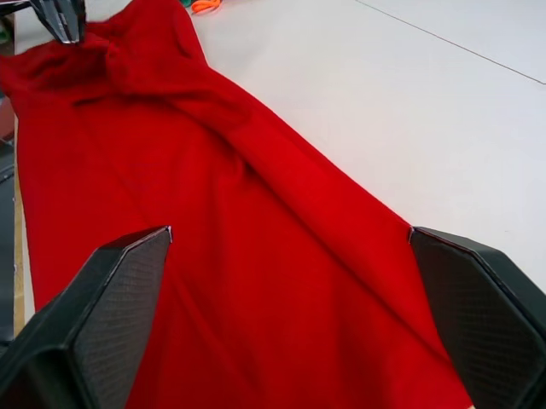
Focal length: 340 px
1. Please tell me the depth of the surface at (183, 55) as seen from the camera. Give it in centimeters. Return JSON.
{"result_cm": 28.8}
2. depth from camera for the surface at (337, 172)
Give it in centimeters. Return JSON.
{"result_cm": 20.7}
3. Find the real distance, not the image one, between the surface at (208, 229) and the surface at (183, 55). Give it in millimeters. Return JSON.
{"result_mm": 182}
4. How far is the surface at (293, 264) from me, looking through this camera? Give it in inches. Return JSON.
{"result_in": 6.6}
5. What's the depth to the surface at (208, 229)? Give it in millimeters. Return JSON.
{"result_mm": 182}
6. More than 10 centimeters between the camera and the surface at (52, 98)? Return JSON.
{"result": true}
